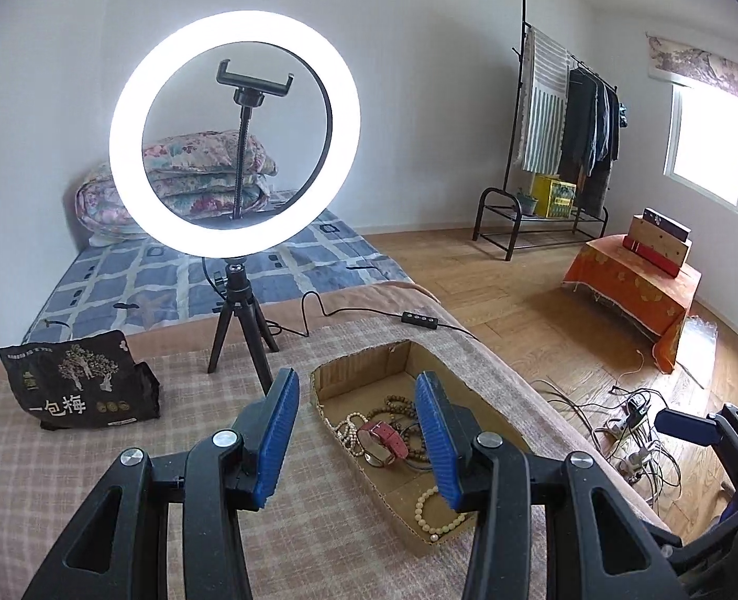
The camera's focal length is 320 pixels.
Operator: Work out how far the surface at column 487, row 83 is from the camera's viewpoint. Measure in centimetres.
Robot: About 170.4 centimetres
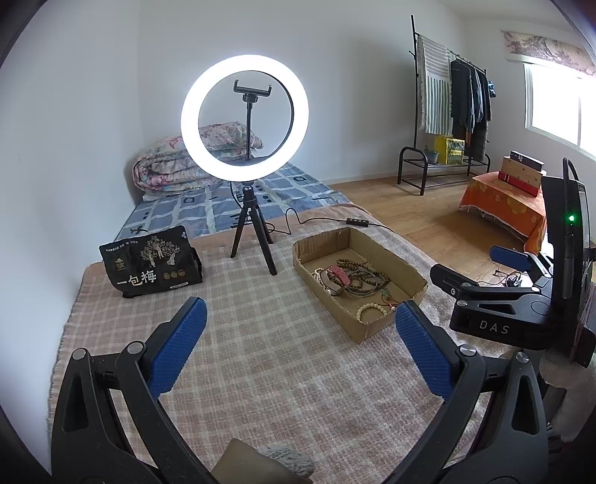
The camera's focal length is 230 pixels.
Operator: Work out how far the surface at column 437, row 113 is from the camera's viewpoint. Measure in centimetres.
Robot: About 159.3 centimetres
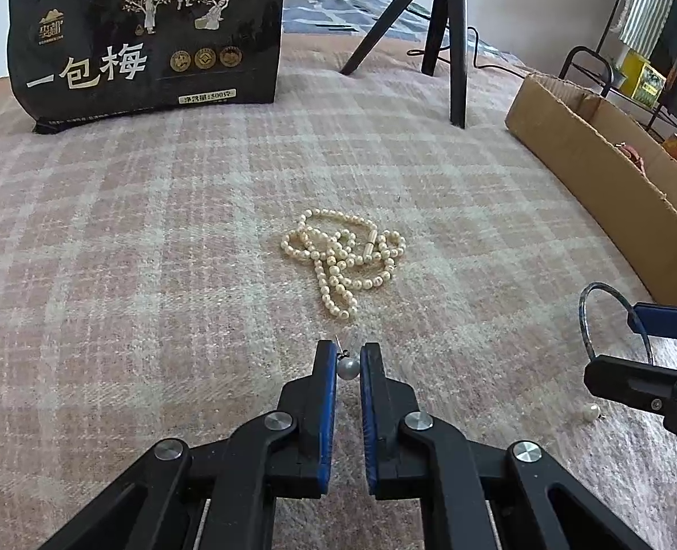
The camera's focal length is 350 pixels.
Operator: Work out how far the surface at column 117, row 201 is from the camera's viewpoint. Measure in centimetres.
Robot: About 17.0 centimetres
